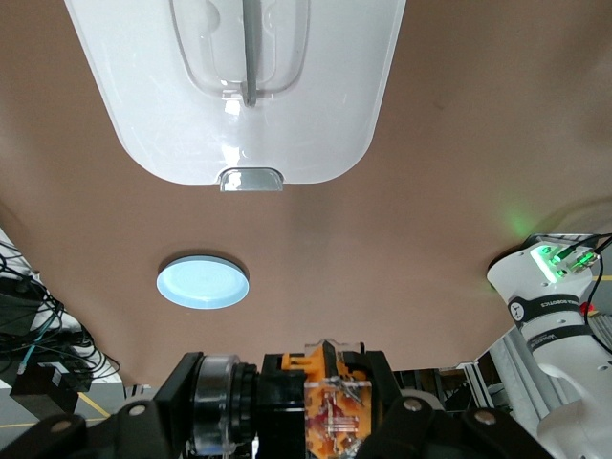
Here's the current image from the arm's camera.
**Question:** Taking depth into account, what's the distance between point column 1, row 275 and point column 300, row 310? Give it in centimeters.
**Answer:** About 63.3 cm.

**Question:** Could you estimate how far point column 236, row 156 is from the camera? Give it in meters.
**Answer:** About 0.357 m.

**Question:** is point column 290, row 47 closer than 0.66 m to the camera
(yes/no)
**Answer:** Yes.

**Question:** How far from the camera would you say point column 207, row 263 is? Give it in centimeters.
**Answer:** About 73.1 cm.

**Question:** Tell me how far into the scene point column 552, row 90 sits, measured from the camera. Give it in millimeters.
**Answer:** About 506 mm.

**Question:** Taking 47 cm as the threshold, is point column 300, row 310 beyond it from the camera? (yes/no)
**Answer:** Yes.

